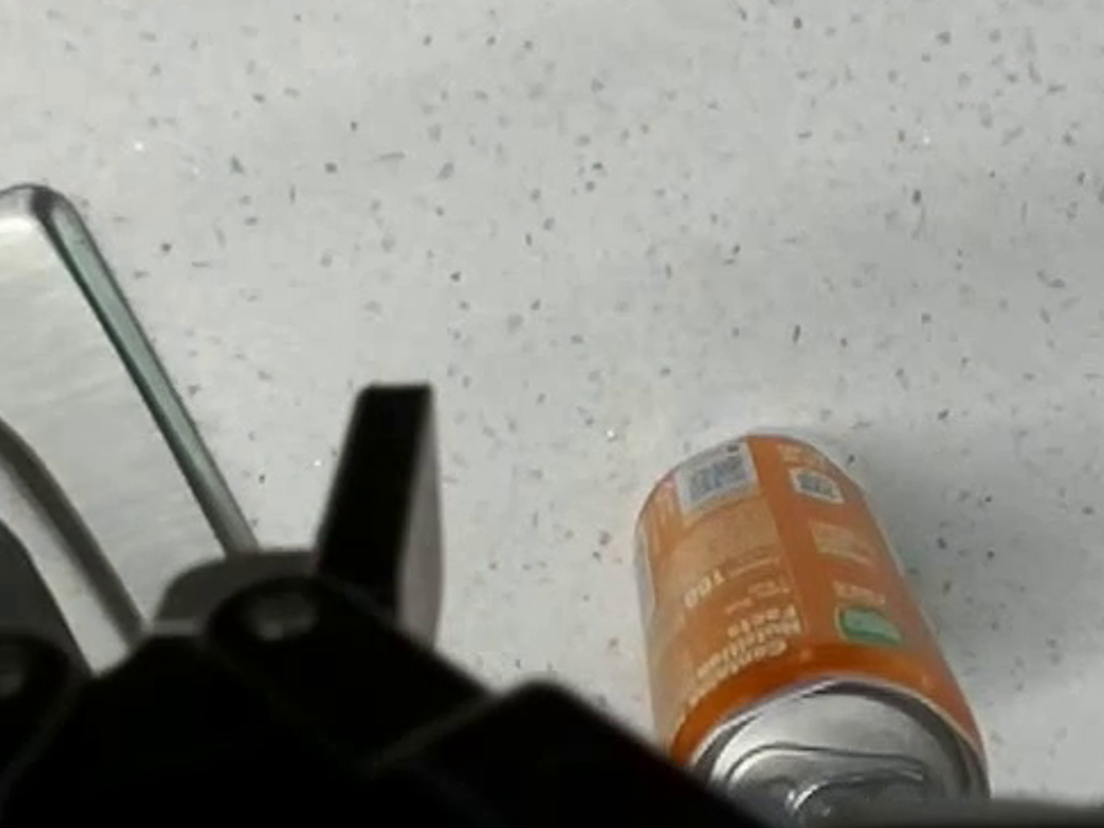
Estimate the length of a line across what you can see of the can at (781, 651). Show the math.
Physical span: about 5.4 cm
Edge pixels: (655, 713), (911, 589)
Span in the image = sqrt((911 - 655)^2 + (713 - 589)^2) = 284 px
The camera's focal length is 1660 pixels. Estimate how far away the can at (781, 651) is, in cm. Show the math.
Depth = focal length * physical span / span in the image = 1660 * 5.4 / 284 = 31.6 cm
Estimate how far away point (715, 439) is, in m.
0.376
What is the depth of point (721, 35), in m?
0.352
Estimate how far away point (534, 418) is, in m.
0.373
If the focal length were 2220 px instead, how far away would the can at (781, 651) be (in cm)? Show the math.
Depth = focal length * physical span / span in the image = 2220 * 5.4 / 284 = 42.2 cm
